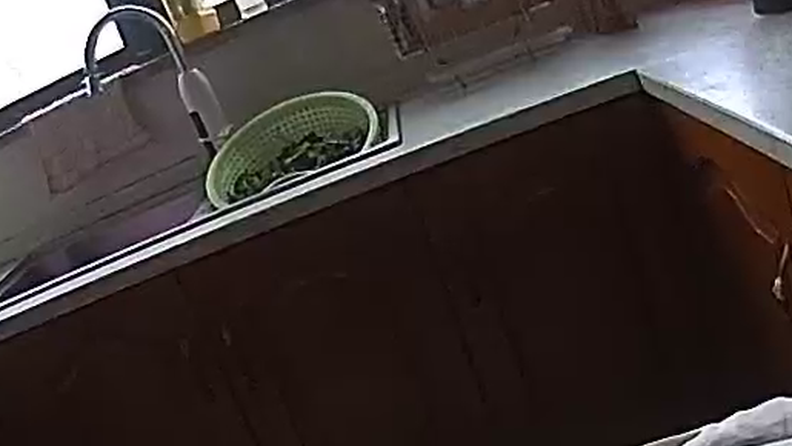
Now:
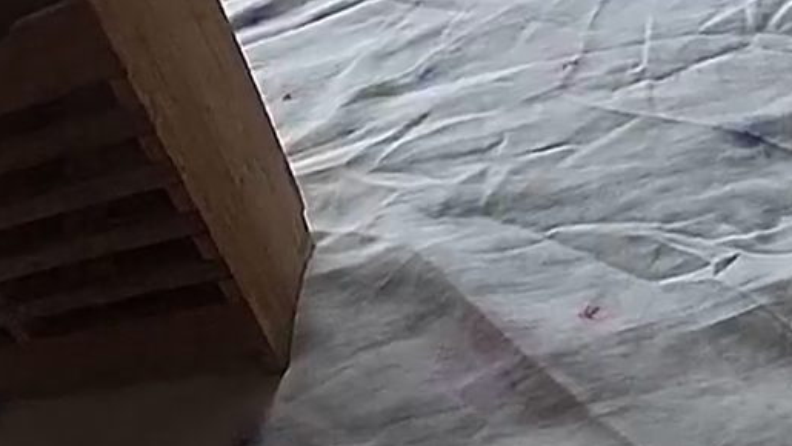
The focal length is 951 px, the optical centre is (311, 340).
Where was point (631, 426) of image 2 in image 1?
out of view
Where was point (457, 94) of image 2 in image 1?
out of view
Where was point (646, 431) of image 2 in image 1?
out of view
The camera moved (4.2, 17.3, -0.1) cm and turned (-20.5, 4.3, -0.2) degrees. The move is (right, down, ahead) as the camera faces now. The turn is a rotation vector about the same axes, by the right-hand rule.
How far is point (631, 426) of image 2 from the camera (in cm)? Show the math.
In image 1: out of view, so can't triangulate
Estimated depth ≈ 20.2 cm
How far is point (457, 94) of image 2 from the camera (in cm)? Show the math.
In image 1: out of view, so can't triangulate
Estimated depth ≈ 32.4 cm
